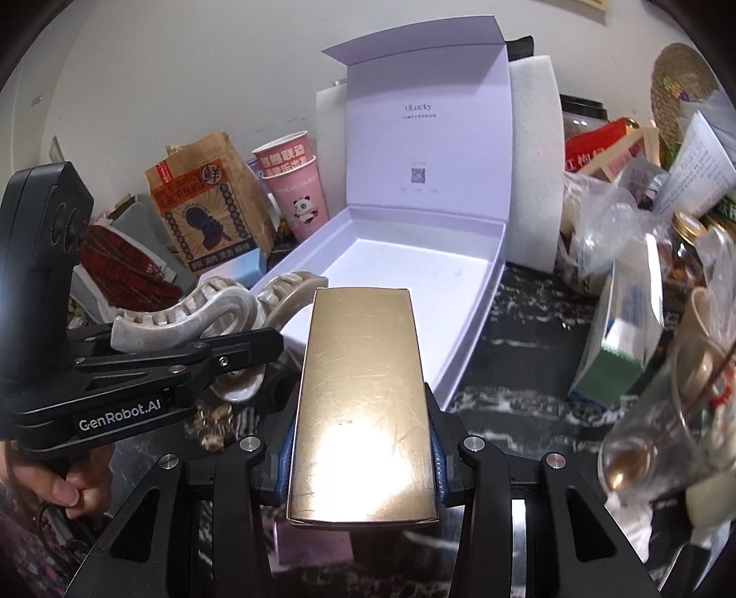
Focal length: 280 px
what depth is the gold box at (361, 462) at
about 3.0 inches
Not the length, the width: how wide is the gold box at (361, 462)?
about 1.7 inches
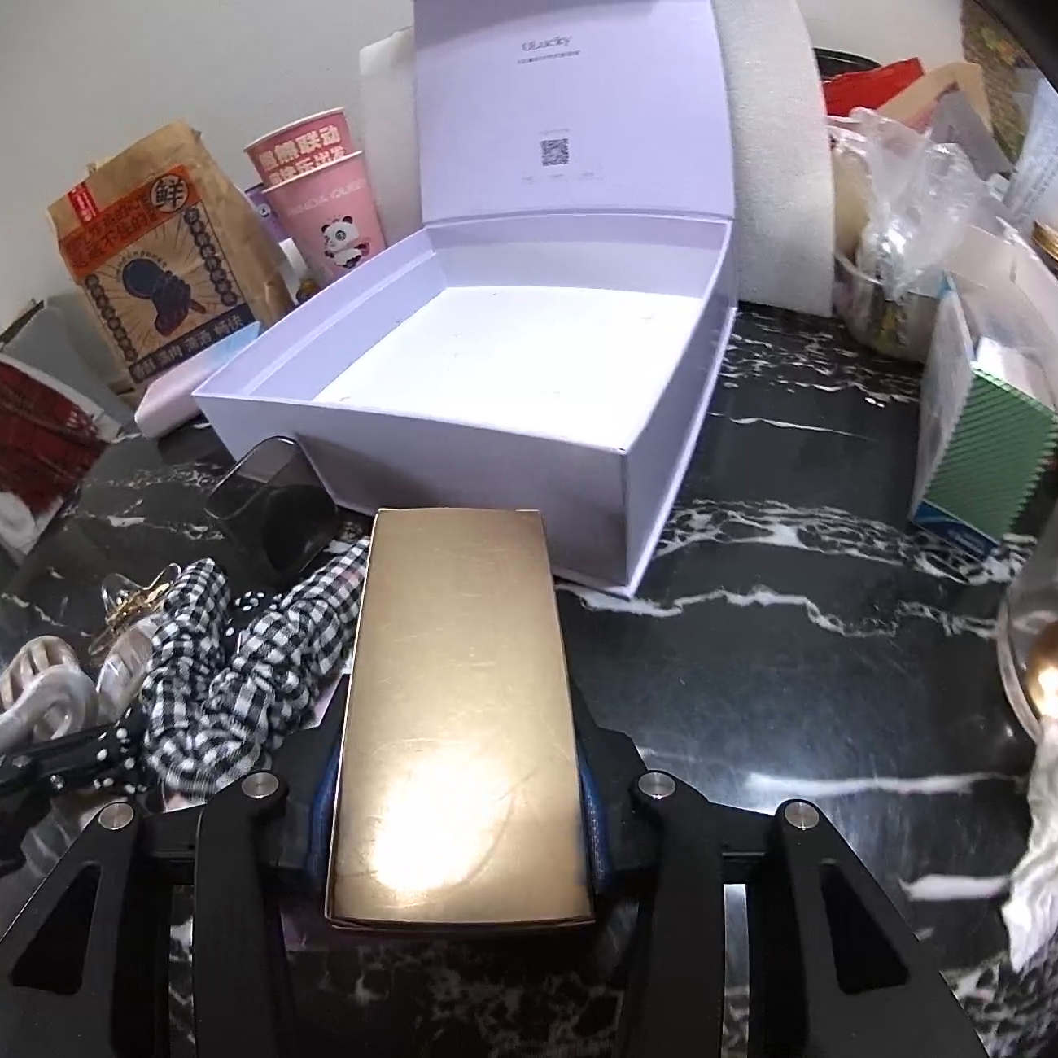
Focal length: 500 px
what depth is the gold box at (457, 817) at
about 3.0 inches
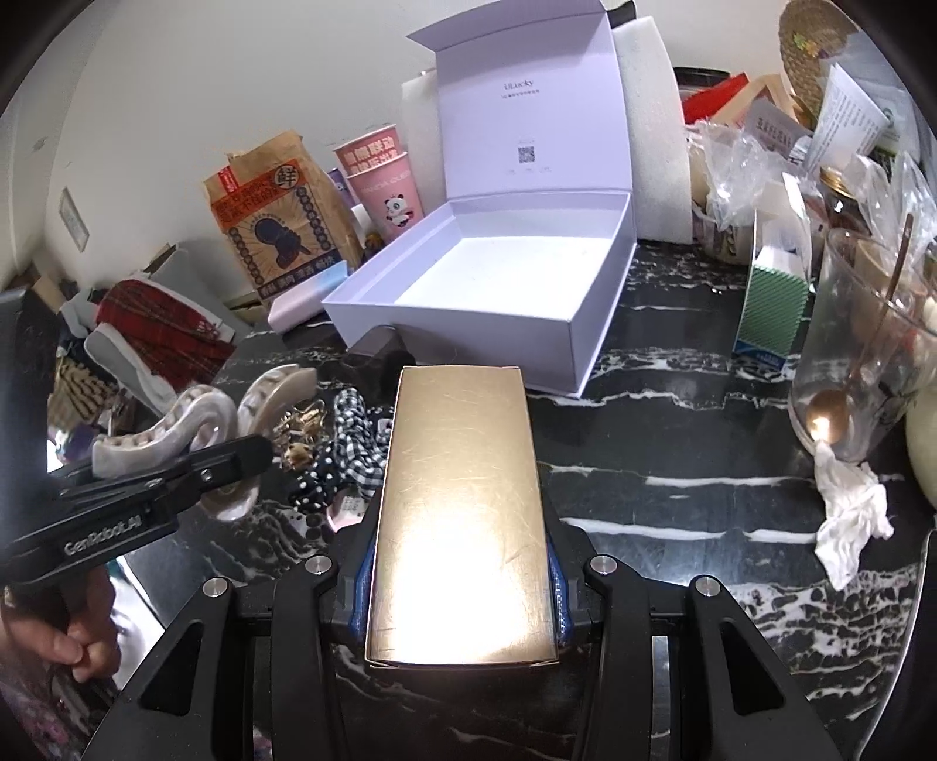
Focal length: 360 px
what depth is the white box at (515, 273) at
about 13.3 inches
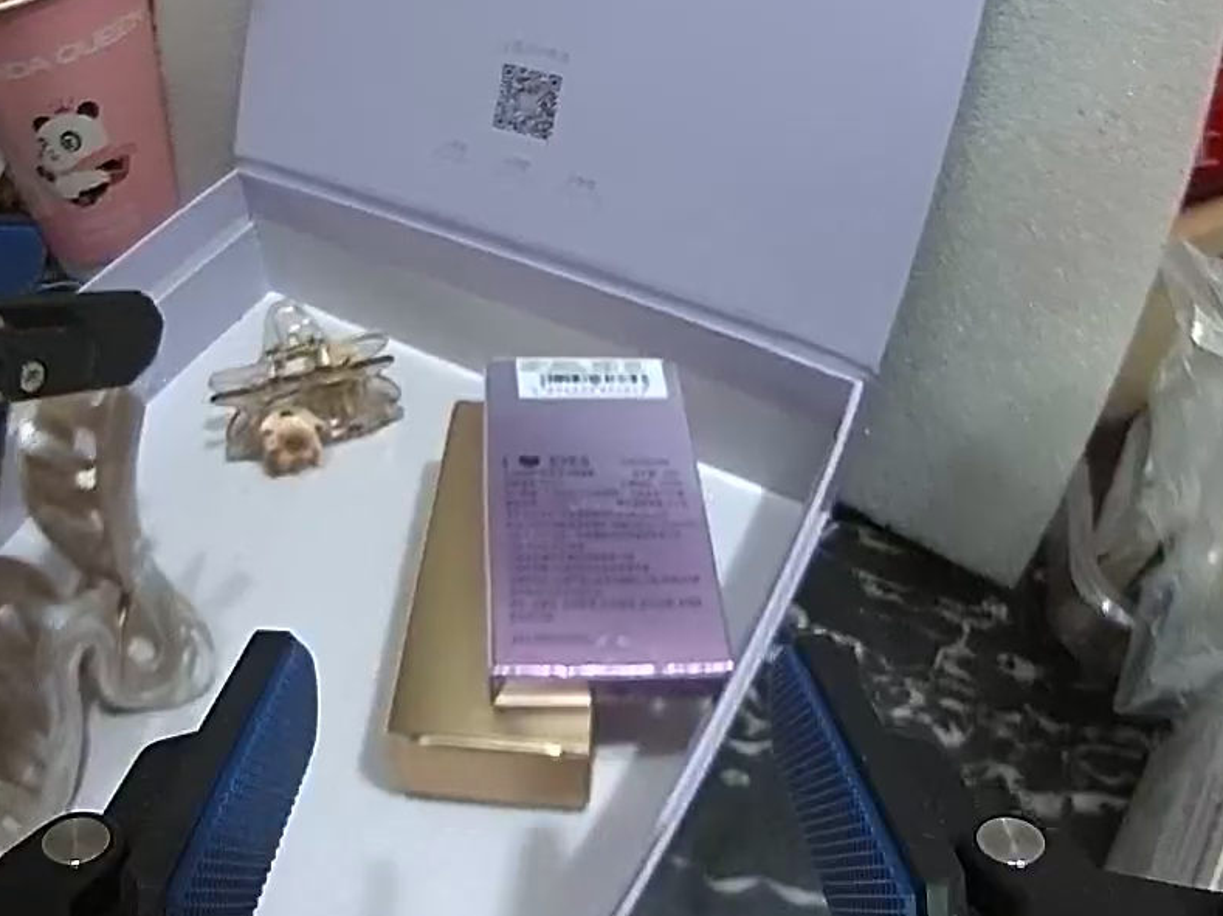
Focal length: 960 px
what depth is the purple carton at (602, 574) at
about 8.0 inches
